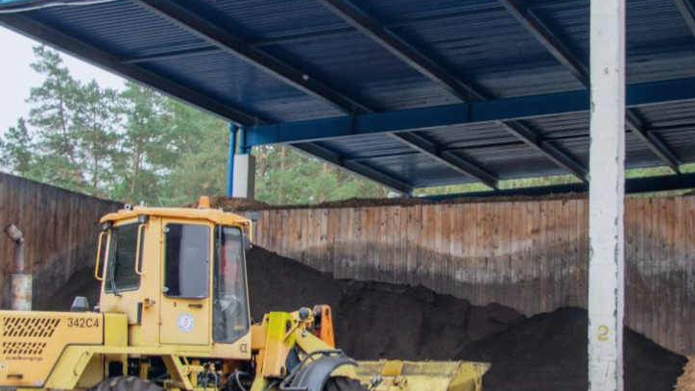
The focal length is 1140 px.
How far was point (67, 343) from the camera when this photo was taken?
1158 cm

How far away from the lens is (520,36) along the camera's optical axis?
21.2 m

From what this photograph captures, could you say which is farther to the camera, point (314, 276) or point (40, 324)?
point (314, 276)

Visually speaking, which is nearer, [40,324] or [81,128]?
[40,324]

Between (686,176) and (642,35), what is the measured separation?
11292 millimetres

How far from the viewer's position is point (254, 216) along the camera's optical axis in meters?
23.3

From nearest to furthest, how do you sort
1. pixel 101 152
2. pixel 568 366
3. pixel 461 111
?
1. pixel 568 366
2. pixel 461 111
3. pixel 101 152

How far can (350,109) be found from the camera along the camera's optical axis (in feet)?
88.2

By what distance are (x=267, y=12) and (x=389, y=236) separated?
4.76 metres

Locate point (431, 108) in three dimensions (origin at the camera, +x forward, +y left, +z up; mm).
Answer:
(26183, -1925, 1998)

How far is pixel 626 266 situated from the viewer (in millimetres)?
19380

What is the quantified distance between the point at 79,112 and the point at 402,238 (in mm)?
34956

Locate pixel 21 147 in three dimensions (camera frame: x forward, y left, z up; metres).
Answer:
(53.05, 14.77, 2.16)

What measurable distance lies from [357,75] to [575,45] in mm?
4926

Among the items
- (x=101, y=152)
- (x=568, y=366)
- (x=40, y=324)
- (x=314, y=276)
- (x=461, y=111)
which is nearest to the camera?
(x=40, y=324)

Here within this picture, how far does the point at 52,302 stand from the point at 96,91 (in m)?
33.8

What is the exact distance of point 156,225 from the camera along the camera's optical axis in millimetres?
11978

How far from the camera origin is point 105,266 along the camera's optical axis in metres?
12.5

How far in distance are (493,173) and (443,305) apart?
522 inches

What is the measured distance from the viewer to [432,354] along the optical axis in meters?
19.7

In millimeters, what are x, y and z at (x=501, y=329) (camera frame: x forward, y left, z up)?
(19710, -2675, -2317)

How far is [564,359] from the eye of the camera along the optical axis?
1820 centimetres

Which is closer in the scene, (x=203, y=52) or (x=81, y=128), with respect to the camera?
(x=203, y=52)
